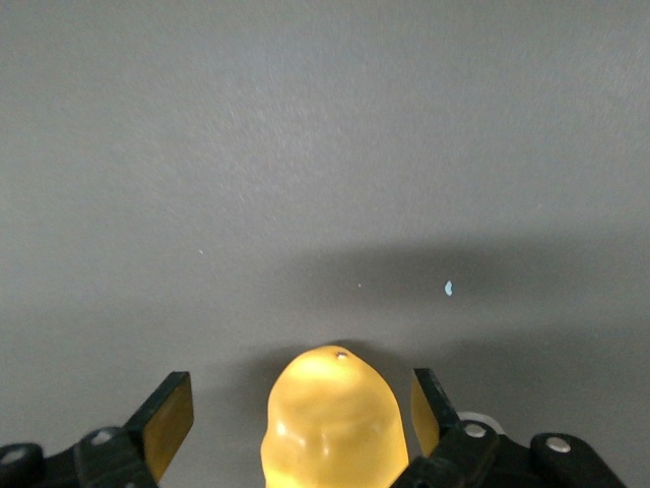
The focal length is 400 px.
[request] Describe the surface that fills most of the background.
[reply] A plain, smooth grey surface
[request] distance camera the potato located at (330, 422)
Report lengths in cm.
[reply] 16.0
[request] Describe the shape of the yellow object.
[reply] It is a rounded, lumpy shape that narrows toward a domed top.
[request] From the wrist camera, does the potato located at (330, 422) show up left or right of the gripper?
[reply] right
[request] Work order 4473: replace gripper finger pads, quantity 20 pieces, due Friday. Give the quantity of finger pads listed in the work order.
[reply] 20 pieces
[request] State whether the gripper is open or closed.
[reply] Open
